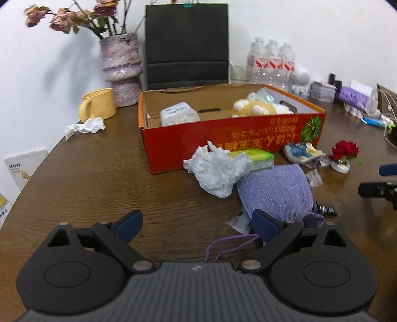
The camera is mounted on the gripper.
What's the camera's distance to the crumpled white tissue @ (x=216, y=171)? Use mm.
209
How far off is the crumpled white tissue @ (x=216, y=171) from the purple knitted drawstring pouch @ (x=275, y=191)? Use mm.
71
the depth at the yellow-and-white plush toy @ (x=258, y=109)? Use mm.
325
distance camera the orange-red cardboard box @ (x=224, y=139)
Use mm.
252
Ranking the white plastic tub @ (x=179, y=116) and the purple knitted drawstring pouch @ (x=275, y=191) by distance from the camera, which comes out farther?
white plastic tub
